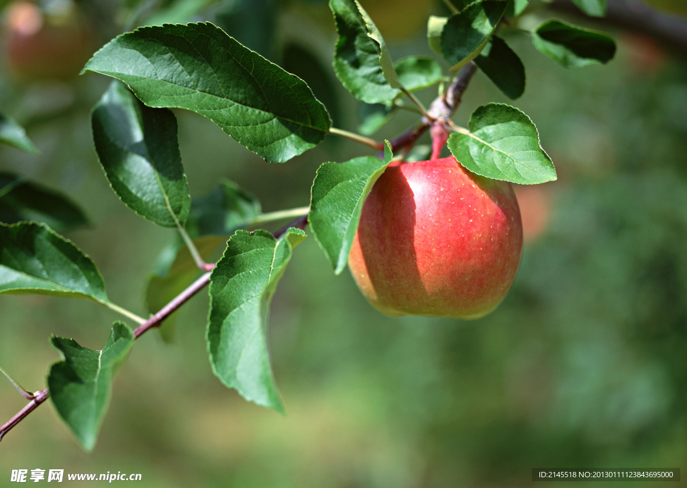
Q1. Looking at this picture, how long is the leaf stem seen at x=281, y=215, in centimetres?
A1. Estimated 3.1 centimetres.

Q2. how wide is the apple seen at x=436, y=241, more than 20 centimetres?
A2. No.

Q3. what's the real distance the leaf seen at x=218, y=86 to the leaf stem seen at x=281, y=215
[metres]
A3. About 0.089 metres, straight-line.

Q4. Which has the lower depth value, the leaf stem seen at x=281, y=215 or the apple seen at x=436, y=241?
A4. That's the apple.

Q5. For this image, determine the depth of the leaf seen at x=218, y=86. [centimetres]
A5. Roughly 28.3 centimetres from the viewpoint.

